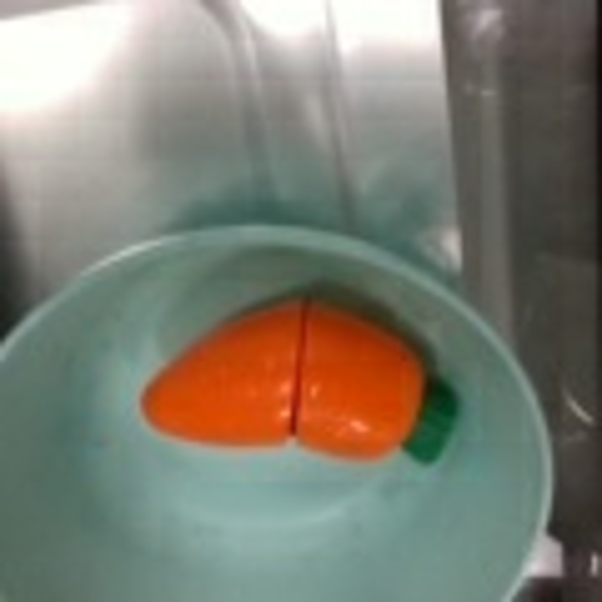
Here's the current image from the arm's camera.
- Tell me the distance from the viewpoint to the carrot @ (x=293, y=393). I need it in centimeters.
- 17.7 centimeters
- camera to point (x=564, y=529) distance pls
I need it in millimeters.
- 236 millimeters
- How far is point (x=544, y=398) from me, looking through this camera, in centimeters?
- 22.4 centimeters
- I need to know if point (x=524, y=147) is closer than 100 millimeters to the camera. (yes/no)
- No
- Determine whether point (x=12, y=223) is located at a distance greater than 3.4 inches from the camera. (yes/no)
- Yes
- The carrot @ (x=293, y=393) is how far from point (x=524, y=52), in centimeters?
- 10.2 centimeters
